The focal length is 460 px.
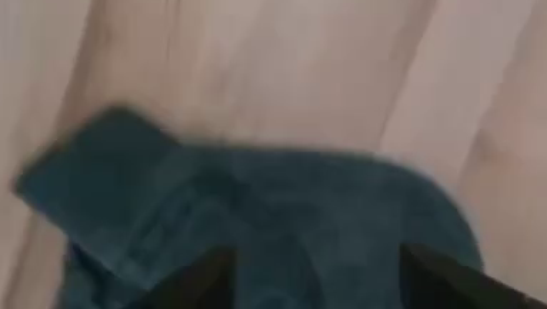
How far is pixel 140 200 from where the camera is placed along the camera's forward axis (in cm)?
16.7

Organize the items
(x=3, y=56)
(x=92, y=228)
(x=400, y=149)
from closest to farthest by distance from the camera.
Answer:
(x=92, y=228)
(x=3, y=56)
(x=400, y=149)

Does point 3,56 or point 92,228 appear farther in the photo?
point 3,56

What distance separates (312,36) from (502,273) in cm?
16.1

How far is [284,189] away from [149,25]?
0.294 feet

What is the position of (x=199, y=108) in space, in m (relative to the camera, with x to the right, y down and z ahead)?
(-0.033, -0.020, 0.206)

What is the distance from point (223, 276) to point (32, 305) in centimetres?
16.2

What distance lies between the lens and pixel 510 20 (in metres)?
0.22

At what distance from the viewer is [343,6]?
20.9 centimetres

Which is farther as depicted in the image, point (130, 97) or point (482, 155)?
point (482, 155)

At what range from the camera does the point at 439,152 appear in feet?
0.74

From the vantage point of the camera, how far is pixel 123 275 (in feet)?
0.55

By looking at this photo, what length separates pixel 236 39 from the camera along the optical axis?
204mm

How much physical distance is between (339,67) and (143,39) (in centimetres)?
8.6

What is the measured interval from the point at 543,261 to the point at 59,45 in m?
0.26

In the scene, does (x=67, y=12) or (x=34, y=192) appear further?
(x=67, y=12)

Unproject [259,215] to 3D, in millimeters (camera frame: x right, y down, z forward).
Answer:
(-6, 24, 183)

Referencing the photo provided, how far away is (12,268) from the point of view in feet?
0.67

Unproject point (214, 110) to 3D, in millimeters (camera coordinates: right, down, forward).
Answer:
(-26, -19, 207)

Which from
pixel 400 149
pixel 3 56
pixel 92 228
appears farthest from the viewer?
pixel 400 149

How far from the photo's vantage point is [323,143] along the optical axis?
217mm

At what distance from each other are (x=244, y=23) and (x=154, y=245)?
0.10 metres

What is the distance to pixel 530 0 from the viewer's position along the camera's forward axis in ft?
0.73
